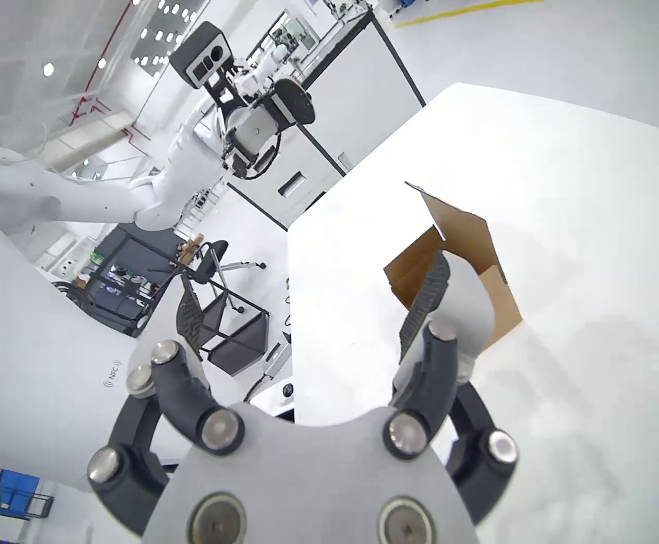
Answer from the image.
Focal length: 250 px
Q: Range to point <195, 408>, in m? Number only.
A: 0.063
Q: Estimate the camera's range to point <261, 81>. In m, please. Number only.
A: 1.593
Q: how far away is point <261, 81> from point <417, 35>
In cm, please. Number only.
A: 199.7
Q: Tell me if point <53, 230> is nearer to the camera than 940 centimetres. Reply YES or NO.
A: YES
